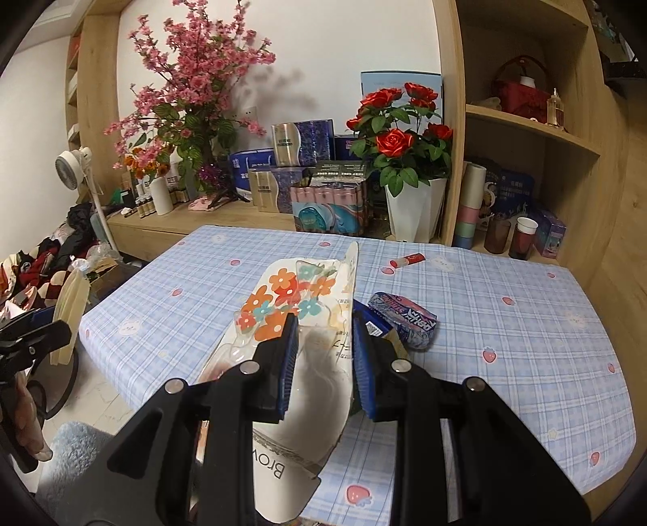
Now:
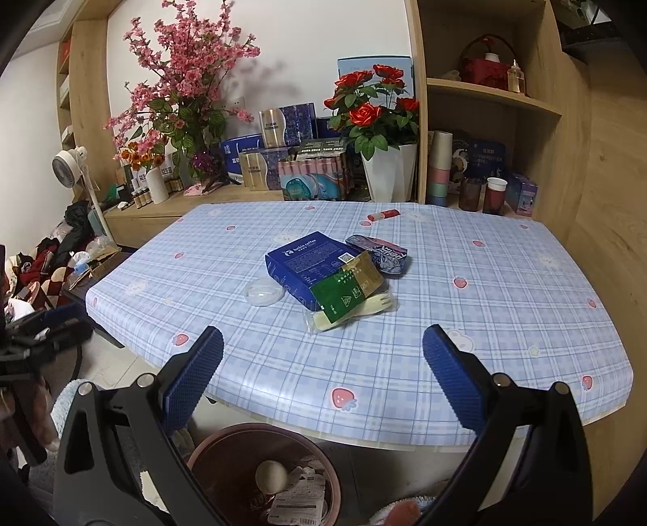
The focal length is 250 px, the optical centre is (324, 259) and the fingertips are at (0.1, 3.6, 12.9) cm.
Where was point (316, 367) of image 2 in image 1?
[330, 461]
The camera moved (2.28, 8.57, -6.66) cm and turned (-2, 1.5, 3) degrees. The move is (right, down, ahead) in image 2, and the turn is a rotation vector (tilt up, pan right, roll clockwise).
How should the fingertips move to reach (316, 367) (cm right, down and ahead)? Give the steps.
Match in image 1: (330, 461)
Lens distortion: too large to triangulate
Estimated depth: about 28.7 cm
Right of the camera: about -0.9 cm
Down from the camera: about 13.3 cm
From the fingertips = (right, down, depth) - fingertips = (-0.9, 13.3, 28.7) - (0.1, 3.6, 12.9) = (-1.0, 9.7, 15.8) cm
Between the fingers? no
